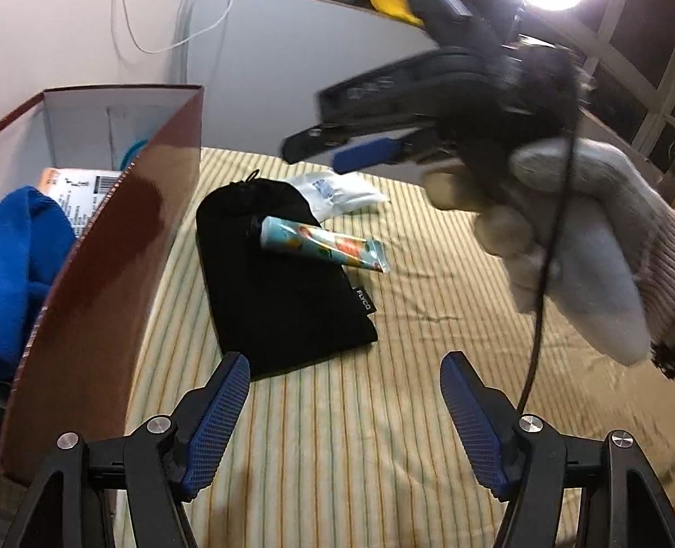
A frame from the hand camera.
Q: If you measured straight from pixel (307,58) to pixel (360,513) with a ruler, what would you get, in cm?
A: 72.1 cm
Q: By what amount is pixel (300,19) deeper than pixel (128,440), in cm?
A: 46.4 cm
Q: I'm checking: pixel (307,58) further than 110 cm from the camera? True or false?
A: False
Q: In three-dimensional space, how far apart are pixel (154,216) and pixel (473,135), in cm?
A: 19.5 cm
Q: hey which is further back, pixel (446,78) or pixel (473,135)
A: Pixel (473,135)
Q: How far back from the lens is pixel (154,216), in cm?
A: 19.6 cm
